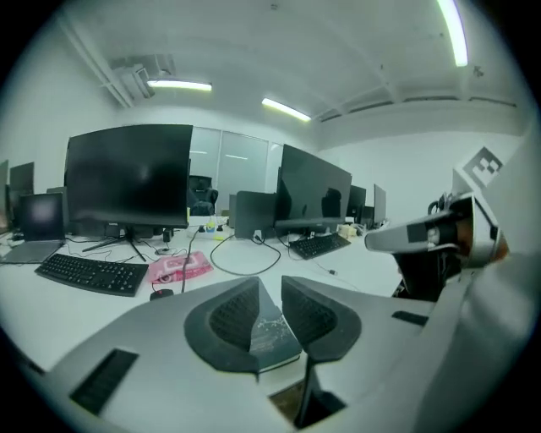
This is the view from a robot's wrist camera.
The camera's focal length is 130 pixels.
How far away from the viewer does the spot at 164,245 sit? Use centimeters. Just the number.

46.1

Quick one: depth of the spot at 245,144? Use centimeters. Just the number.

309.4

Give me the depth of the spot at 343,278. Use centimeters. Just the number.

38.2

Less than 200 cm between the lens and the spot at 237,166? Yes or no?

no

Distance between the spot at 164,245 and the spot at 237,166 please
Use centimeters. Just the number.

300.3

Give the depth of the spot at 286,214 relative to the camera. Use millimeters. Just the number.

589

